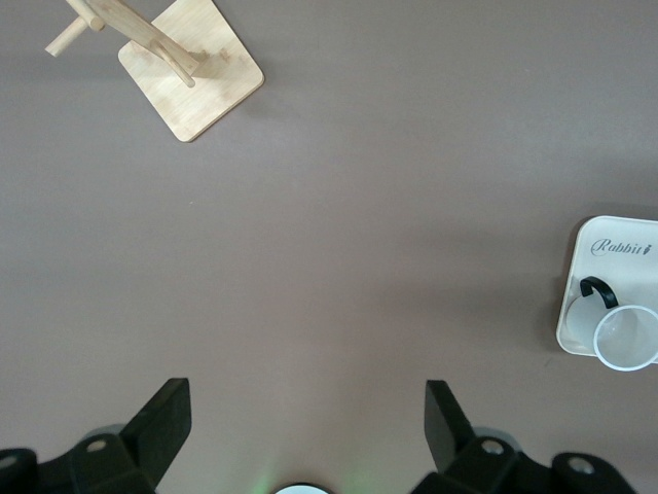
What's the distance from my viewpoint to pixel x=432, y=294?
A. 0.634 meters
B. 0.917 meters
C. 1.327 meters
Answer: A
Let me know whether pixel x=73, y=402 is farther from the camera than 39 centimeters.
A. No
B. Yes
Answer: B
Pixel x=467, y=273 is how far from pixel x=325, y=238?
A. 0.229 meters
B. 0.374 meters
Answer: A
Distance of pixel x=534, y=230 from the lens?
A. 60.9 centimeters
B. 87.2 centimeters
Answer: A
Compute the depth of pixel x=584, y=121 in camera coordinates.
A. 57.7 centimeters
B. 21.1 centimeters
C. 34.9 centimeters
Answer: A
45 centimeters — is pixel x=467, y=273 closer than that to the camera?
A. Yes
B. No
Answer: B
